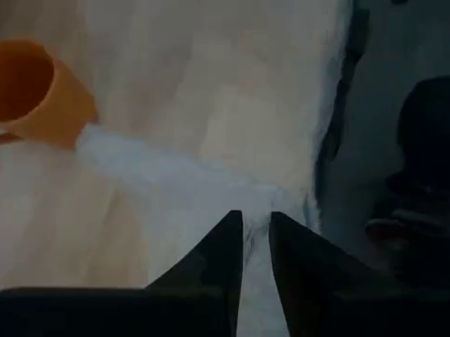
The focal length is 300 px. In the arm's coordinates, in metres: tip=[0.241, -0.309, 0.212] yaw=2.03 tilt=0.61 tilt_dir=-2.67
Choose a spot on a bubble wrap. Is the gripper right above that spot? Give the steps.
Bubble wrap: pixel (253, 211)
Spot straight below the gripper: (238, 241)
Error right in the picture ~ 0.015 m
Error up in the picture ~ 0.028 m
Picture right, in the arm's axes = (cos(yaw), sin(yaw)) = (cos(2.03), sin(2.03)) = (-0.443, 0.896)
Picture up, in the arm's axes = (-sin(yaw), cos(yaw)) = (-0.896, -0.443)
Move = error right * picture right + error up * picture up = 0.015 * (-0.443, 0.896) + 0.028 * (-0.896, -0.443) = (-0.032, 0.001) m
Target = tip + move = (0.241, -0.309) + (-0.032, 0.001) = (0.209, -0.308) m
Distance to move = sqrt((-0.032)**2 + 0.001**2) = 0.032 m
Lined up (within 0.02 m)? 0.032 >= 0.02, so no
